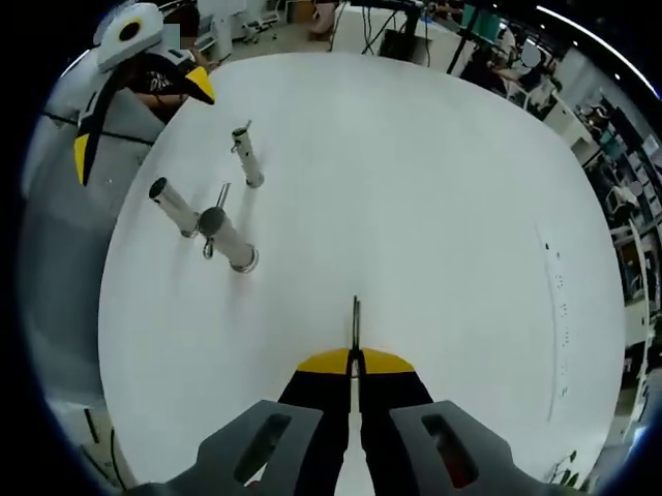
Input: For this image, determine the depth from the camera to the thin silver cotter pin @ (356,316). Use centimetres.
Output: 16.1 cm
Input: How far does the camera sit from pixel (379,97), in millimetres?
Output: 274 mm
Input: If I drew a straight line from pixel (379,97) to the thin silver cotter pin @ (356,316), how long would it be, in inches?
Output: 12.3 in
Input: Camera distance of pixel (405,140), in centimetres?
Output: 24.0 cm
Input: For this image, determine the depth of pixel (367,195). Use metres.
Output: 0.202 m
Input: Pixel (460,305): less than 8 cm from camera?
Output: No
